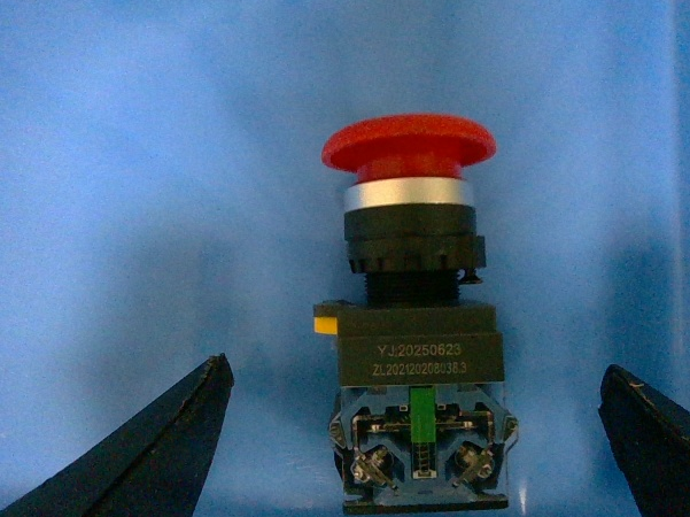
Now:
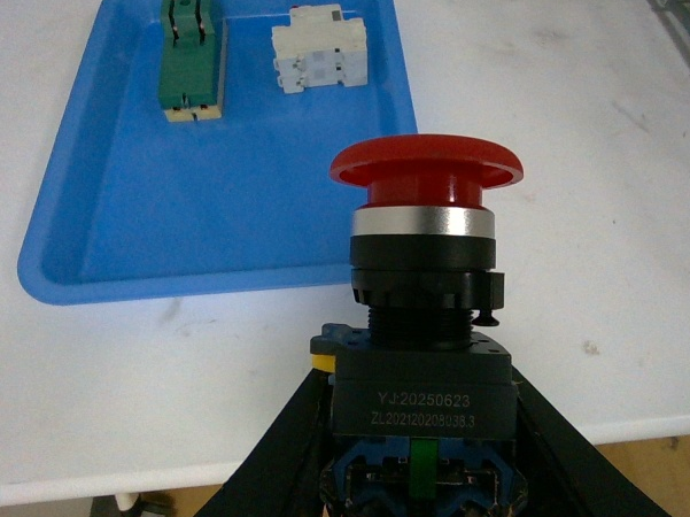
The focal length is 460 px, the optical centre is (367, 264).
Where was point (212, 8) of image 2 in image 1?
out of view
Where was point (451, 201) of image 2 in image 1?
moved
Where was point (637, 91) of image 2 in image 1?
out of view
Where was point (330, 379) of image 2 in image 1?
on the gripper
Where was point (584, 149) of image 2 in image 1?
out of view
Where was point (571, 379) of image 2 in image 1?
out of view
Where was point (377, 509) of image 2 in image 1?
moved
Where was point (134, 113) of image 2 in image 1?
out of view
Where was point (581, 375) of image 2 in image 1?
out of view
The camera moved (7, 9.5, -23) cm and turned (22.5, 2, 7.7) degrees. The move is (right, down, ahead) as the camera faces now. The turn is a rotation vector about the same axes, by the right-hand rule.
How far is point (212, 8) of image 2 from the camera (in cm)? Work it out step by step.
Same point in image 1: out of view, so can't triangulate
Depth by eye ≈ 38.7 cm
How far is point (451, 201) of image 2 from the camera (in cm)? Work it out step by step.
Same point in image 1: it moved, so can't triangulate
Depth by eye ≈ 8.0 cm
